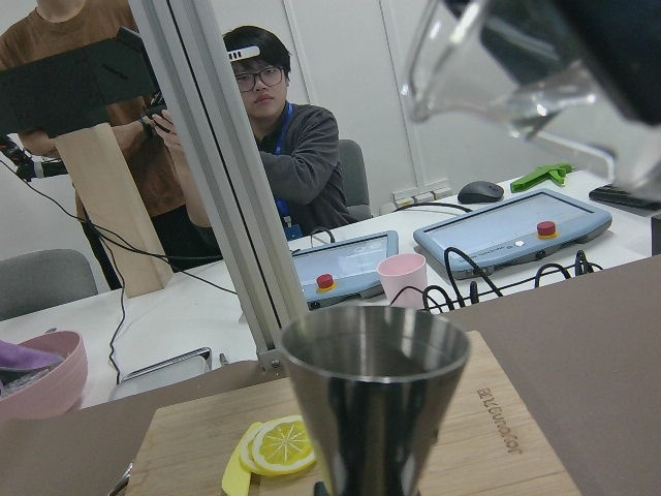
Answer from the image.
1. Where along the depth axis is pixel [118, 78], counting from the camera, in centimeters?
Approx. 98.1 cm
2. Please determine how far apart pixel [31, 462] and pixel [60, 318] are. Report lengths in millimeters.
Approx. 751 mm
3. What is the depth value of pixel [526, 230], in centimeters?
Approx. 84.8 cm
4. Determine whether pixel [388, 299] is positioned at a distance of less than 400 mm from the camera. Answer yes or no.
No
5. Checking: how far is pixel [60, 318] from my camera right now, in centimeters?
Approx. 115.0 cm
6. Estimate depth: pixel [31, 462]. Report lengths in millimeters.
Approx. 485 mm
